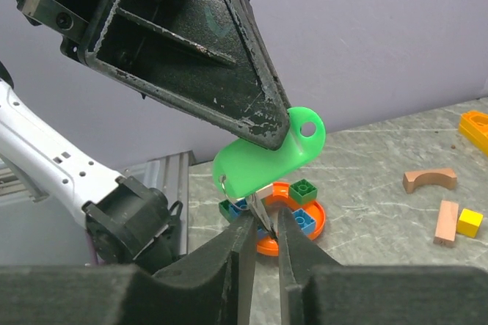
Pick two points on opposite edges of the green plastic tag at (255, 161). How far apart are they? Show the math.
Physical size ≈ 4.8 cm
Edge pixels: (215, 185), (321, 122)
Size in the image = √((321 - 215)² + (185 - 122)²) = 123 px
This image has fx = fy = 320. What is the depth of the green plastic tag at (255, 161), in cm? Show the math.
Depth = focal length × physical size / size in the image = 320 × 4.8 / 123 = 12.5 cm
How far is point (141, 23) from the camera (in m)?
0.12
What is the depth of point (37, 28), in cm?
50.8
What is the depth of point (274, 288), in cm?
41.6
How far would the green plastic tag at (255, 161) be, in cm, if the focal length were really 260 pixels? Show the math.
Depth = focal length × physical size / size in the image = 260 × 4.8 / 123 = 10.1 cm
